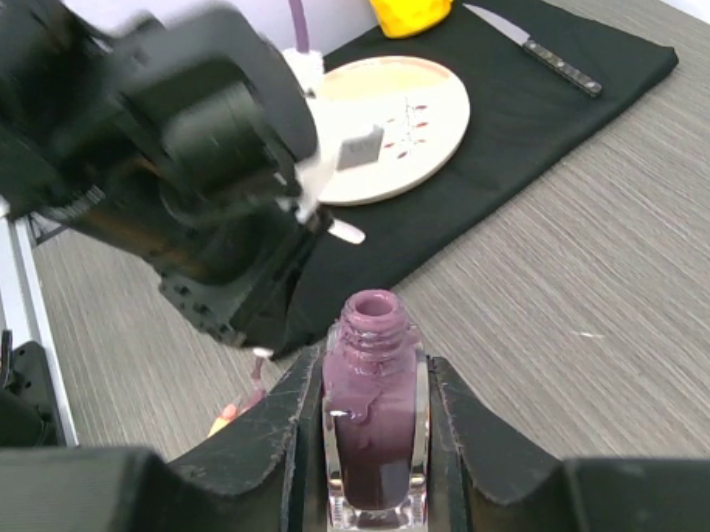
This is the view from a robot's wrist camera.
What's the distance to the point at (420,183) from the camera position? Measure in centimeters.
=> 55.2cm.
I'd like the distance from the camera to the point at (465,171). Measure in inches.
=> 21.5in.
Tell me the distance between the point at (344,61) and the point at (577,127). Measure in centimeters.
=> 29.8cm.
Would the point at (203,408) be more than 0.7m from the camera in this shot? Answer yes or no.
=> No.
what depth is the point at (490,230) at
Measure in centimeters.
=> 50.9cm.
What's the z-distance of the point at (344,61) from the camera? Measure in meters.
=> 0.715m.
